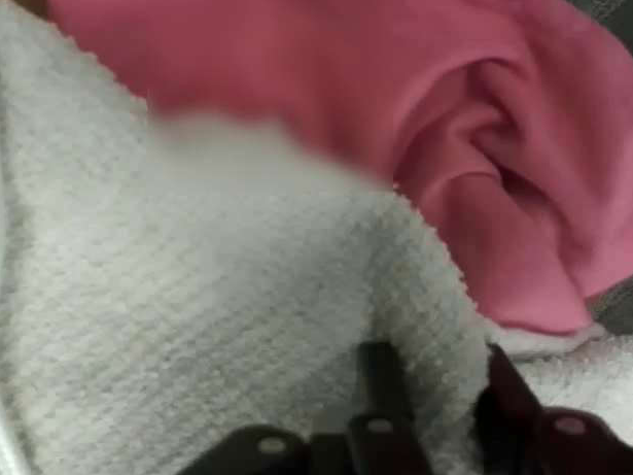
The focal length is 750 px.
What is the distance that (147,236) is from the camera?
15.5 centimetres

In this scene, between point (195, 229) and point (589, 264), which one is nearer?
point (195, 229)

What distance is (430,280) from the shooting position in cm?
15.0

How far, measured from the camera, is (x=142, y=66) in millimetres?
173

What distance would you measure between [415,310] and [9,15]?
0.096 metres

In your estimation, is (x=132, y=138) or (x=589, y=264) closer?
(x=132, y=138)

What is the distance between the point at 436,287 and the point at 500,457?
3.5cm

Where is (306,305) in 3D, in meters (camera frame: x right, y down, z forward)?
(-0.002, 0.014, 0.158)

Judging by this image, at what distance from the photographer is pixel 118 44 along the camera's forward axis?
6.71 inches

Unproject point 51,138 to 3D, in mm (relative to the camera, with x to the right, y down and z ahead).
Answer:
(-52, -19, 149)

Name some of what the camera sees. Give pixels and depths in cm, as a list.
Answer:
- white-grey cloth (151,286): 15.9 cm

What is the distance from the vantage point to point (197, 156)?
0.152 meters

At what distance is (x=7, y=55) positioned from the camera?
0.476 ft

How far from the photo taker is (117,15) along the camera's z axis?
170 mm

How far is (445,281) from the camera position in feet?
0.491

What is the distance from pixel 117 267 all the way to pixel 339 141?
0.190 feet
